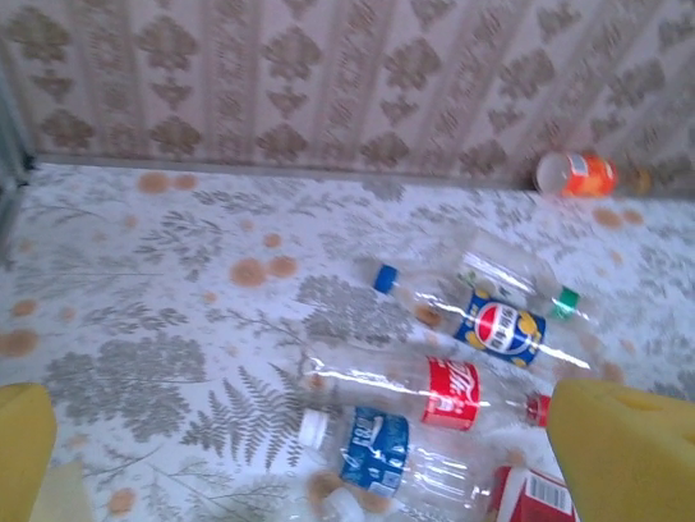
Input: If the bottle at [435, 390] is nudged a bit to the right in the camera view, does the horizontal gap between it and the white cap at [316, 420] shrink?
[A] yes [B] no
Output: [B]
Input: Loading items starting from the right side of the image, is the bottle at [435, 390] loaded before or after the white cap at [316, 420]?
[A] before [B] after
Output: [A]
